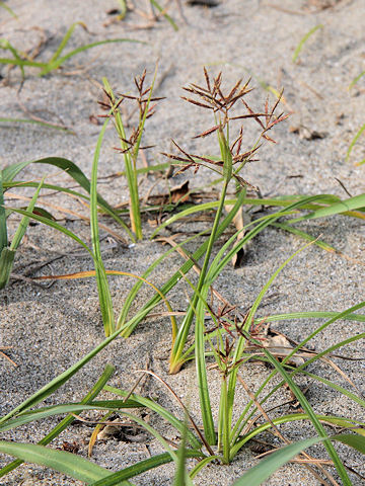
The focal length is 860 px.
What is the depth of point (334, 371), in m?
0.734
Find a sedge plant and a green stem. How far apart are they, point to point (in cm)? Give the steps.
Sedge plant: at (134, 139), depth ≈ 75.1 cm
Green stem: at (196, 297), depth ≈ 69.5 cm
Gap across the image ≈ 14.5 cm
Depth gap = 75.1 − 69.5 = 5.6 cm
Total distance = √(gap across the image² + depth gap²) = √(14.5² + 5.6²) = 15.5 cm
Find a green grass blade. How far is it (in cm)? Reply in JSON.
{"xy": [96, 246], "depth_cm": 75.9}
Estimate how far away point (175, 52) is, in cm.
122.4
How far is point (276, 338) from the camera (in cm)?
75.3
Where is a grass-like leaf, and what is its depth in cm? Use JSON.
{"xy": [304, 41], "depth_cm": 116.4}
